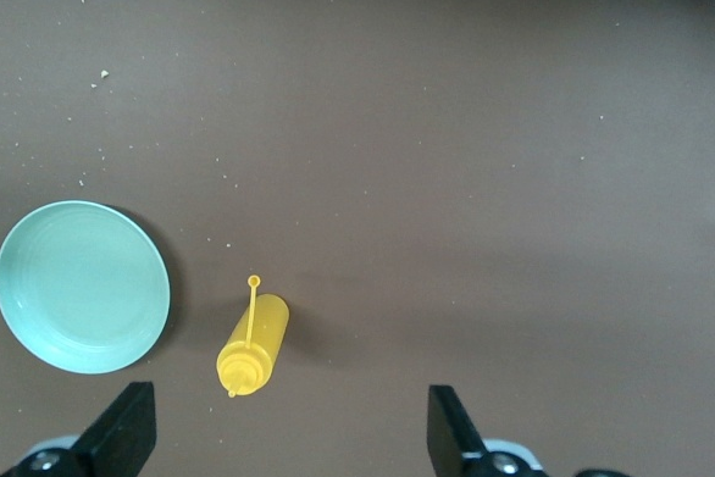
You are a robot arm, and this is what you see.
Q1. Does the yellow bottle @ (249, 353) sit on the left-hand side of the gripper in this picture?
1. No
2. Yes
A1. 2

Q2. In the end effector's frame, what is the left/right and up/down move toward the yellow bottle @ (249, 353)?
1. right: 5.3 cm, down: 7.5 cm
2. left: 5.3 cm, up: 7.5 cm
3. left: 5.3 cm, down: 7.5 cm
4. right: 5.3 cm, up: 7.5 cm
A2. 3

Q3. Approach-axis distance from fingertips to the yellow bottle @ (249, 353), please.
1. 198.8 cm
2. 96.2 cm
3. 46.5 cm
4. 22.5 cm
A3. 4

